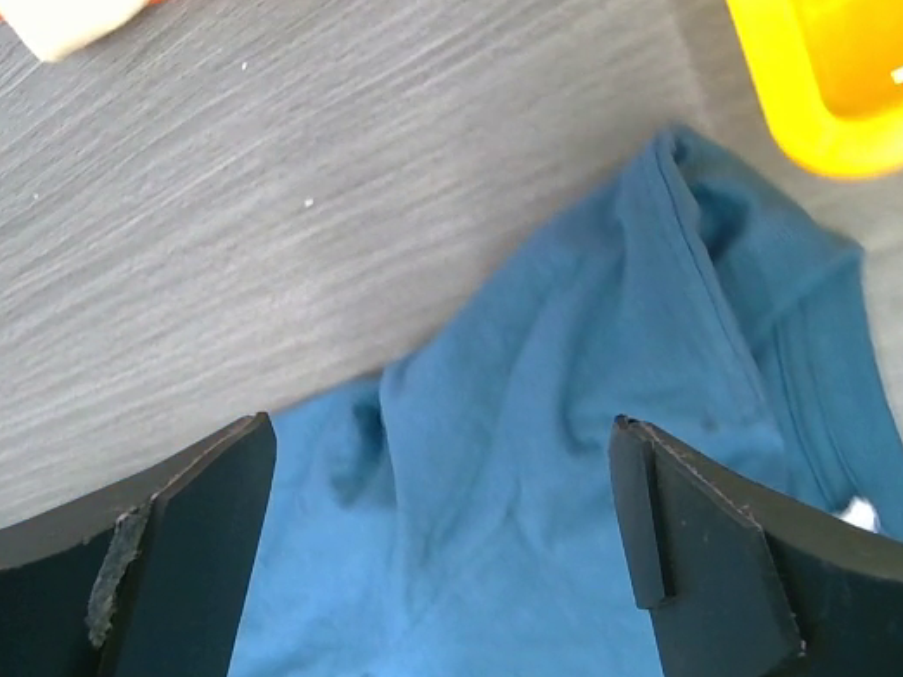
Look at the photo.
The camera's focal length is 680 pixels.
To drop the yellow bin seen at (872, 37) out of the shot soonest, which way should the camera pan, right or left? Left.
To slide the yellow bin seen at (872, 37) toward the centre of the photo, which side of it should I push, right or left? Right.
